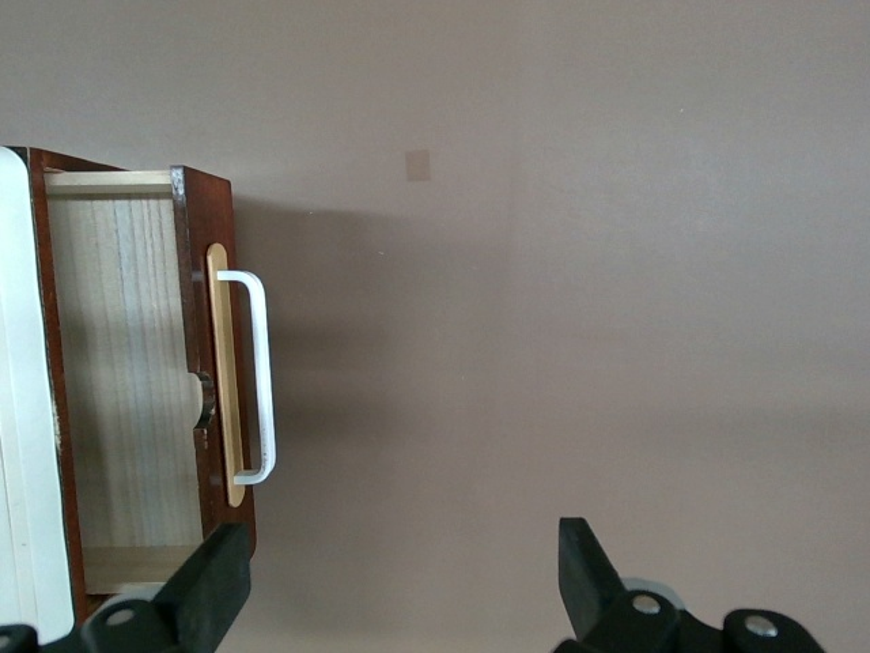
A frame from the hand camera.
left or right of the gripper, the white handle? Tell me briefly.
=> Going by the photo, left.
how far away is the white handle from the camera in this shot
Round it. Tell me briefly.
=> It's about 41 cm away.
